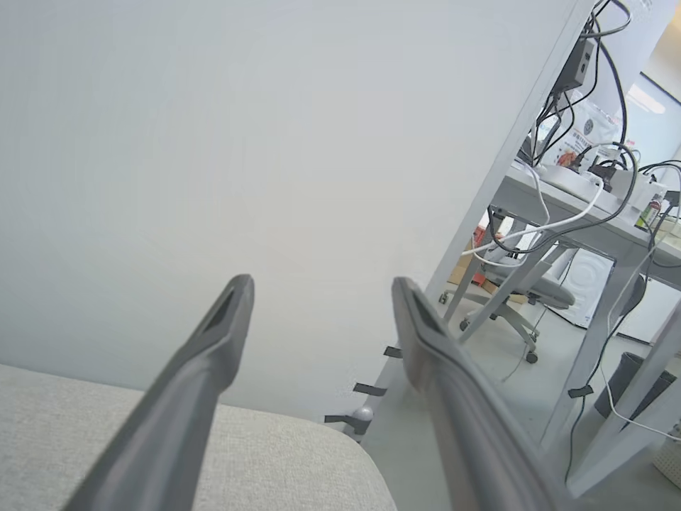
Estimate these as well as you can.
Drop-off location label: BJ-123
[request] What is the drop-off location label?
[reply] BJ-123
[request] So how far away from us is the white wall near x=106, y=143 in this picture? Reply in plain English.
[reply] The white wall near x=106, y=143 sits about 0.434 m away.
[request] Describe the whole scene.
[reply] Two grey gripper fingers reach into view in front of a large, plain pale panel, with a light grey textured surface below them. To the right, the view is tilted and shows a workspace with a table, many black and white cables, and a wheeled chair. Pieces of dark tape are stuck near the lower edge of the panel.
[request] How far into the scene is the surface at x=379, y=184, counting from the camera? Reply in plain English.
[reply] About 0.531 m from the camera.
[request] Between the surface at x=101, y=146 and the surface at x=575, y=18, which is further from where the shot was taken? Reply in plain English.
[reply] The surface at x=575, y=18 is the farther one.
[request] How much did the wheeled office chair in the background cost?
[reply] Can't tell from the photo.
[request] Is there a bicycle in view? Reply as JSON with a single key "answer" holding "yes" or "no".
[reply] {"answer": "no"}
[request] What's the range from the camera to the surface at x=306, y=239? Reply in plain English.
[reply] Estimated at 0.535 m.
